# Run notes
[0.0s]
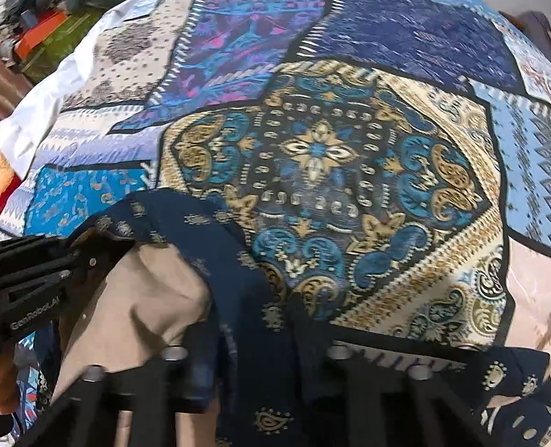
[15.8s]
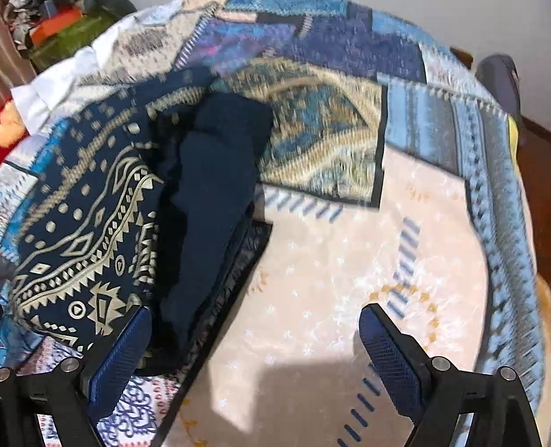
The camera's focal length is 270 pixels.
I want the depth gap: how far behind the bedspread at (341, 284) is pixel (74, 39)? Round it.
29 inches
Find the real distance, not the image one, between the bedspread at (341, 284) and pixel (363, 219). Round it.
2 inches
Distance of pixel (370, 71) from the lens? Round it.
11 inches
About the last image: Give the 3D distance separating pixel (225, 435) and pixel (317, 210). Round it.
6 inches
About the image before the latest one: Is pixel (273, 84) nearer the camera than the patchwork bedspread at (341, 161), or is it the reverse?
The patchwork bedspread at (341, 161)
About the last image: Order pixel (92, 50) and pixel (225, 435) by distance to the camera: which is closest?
Pixel (225, 435)
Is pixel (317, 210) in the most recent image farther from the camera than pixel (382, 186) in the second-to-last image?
Yes
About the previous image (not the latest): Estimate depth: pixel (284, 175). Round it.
6 inches
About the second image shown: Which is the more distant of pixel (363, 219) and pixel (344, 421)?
Pixel (363, 219)
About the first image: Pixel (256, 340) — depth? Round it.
4 inches
